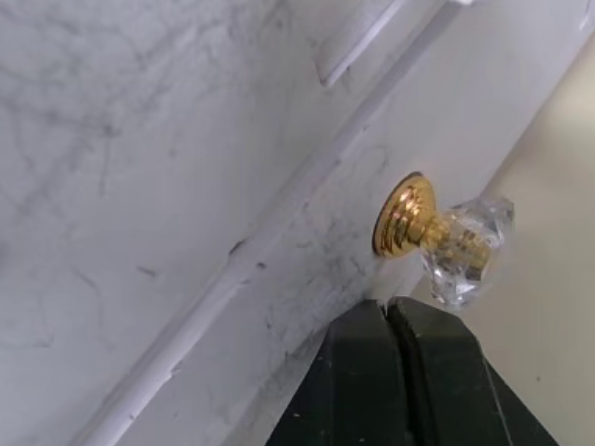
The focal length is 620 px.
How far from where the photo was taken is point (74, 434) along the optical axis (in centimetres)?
6.3

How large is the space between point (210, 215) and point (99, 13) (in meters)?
0.02

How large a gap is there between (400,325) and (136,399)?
39 mm

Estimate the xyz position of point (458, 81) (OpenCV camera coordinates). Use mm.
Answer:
(23, -20, 88)

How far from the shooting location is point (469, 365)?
0.240ft

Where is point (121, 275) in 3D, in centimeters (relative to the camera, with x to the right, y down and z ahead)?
(-1.6, 0.5, 5.8)

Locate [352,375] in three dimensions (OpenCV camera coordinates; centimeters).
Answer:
(0.7, 1.8, 7.3)

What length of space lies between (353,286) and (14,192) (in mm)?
56

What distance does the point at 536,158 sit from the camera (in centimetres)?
13.3

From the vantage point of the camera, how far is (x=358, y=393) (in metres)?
0.07

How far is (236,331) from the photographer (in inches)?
2.90

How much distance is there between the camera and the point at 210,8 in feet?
0.17

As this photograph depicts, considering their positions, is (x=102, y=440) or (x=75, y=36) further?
(x=102, y=440)

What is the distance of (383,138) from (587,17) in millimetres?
82

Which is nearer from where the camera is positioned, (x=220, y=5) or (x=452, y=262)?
(x=220, y=5)

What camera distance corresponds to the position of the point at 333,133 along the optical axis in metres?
0.07

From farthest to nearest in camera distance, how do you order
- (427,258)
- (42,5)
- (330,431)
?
1. (427,258)
2. (330,431)
3. (42,5)

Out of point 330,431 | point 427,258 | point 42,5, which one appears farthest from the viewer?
point 427,258

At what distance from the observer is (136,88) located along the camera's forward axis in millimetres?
50

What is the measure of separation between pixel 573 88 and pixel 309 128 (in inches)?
3.86

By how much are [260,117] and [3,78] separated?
1.03 inches

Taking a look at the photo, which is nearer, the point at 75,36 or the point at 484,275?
the point at 75,36

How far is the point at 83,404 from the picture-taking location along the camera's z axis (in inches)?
2.45
